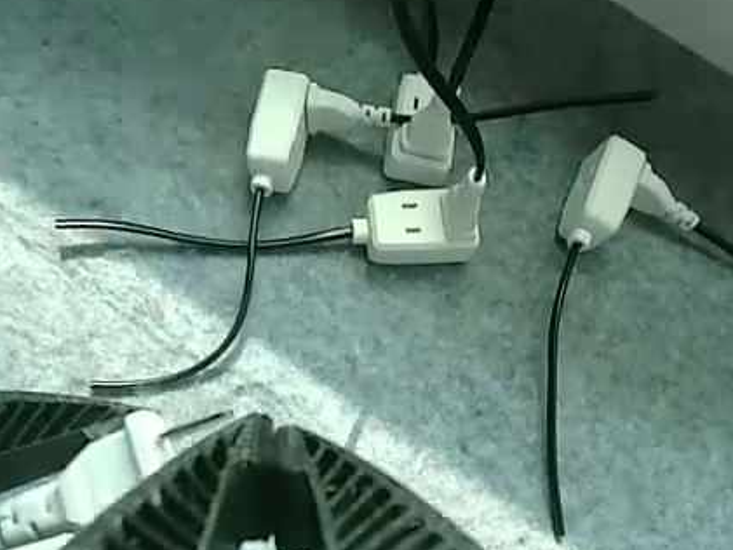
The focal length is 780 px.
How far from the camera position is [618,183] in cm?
36.6

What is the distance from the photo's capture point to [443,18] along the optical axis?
0.415 metres

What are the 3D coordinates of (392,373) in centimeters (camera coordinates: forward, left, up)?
(34.3, -1.1, -4.3)

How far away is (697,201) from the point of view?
40.7cm

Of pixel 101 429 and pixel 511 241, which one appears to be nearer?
pixel 101 429

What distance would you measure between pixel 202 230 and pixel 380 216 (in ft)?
0.260

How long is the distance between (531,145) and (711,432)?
0.160 metres

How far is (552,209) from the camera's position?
1.275ft

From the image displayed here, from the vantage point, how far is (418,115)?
0.348 meters

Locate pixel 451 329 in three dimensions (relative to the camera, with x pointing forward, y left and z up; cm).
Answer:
(35.6, -3.9, -2.5)

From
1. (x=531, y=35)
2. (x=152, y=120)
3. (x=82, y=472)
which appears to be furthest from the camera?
(x=531, y=35)

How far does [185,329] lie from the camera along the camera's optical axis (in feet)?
1.082

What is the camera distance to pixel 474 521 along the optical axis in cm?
32.8

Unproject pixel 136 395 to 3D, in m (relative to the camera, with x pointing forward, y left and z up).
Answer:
(0.316, 0.094, -0.049)

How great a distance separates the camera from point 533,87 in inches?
16.19

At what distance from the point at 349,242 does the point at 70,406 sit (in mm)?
207

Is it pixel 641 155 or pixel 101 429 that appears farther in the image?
pixel 641 155

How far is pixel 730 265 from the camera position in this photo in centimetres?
39.7

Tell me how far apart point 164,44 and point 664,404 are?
0.949 feet

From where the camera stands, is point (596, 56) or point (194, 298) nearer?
point (194, 298)

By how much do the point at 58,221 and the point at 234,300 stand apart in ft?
0.268

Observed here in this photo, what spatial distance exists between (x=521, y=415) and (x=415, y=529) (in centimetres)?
26.2

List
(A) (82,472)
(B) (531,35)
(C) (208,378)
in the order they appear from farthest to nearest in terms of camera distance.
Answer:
(B) (531,35) → (C) (208,378) → (A) (82,472)
